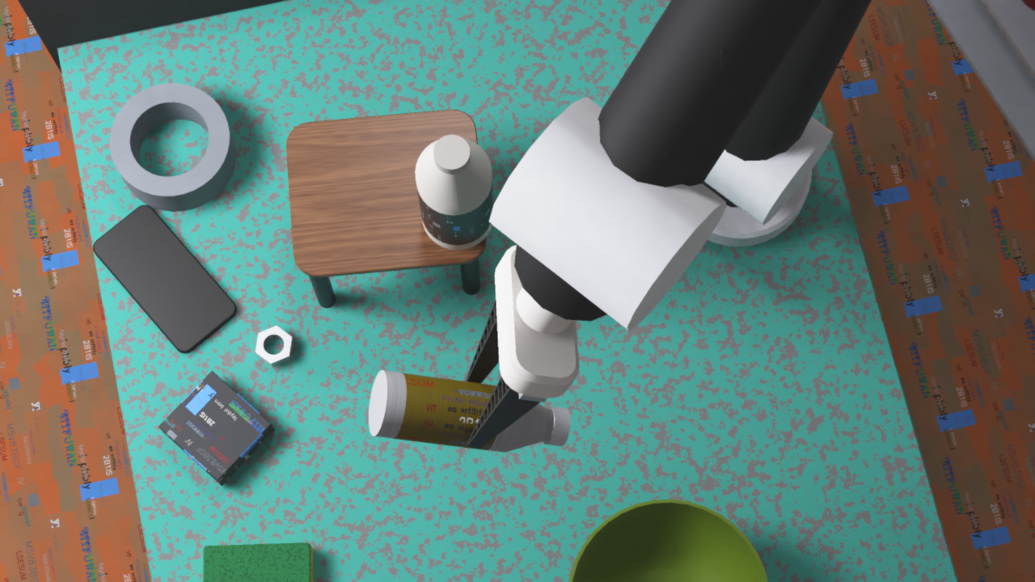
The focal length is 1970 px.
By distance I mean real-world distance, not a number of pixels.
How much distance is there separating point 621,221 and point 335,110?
754 mm

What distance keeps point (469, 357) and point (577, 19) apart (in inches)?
14.30

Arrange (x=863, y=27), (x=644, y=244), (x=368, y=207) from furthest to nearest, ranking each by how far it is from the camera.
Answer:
1. (x=863, y=27)
2. (x=368, y=207)
3. (x=644, y=244)

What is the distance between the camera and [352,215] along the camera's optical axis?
1.771m

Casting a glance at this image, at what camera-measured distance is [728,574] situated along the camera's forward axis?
5.893 feet

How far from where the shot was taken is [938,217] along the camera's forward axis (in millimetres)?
2664

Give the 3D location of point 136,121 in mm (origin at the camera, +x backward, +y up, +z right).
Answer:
(-1888, 163, -366)

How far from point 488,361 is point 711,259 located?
461 millimetres

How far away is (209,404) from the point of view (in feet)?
6.007

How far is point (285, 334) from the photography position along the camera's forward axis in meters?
1.862

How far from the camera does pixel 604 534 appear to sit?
1.776 metres

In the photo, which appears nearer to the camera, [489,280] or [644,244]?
[644,244]

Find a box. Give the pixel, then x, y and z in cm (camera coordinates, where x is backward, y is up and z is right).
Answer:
[217,428], at (-182.5, -12.7, -27.9)

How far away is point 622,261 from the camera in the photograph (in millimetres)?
1242

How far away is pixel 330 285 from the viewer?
6.015 feet

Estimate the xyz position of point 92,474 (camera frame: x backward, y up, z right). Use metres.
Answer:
(-2.569, -0.240, -0.555)

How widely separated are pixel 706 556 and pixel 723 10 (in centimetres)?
72.0

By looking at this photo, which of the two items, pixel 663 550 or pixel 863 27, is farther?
pixel 863 27
